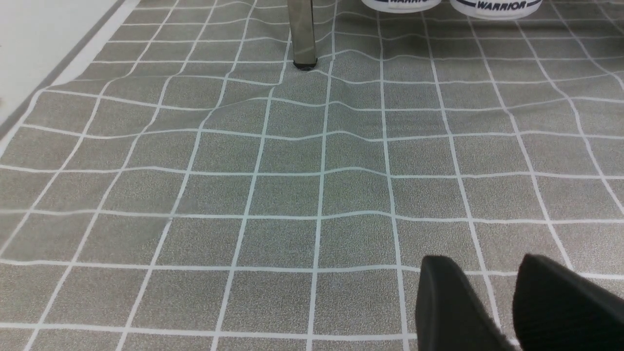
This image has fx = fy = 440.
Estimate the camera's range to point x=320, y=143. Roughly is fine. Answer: The depth is 33 cm.
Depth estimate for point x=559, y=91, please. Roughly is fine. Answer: Roughly 37 cm.
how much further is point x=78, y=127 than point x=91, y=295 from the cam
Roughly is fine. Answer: 11 cm more distance.
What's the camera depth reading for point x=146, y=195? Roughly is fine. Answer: 30 cm.
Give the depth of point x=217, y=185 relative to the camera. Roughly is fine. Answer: I'd estimate 30 cm.
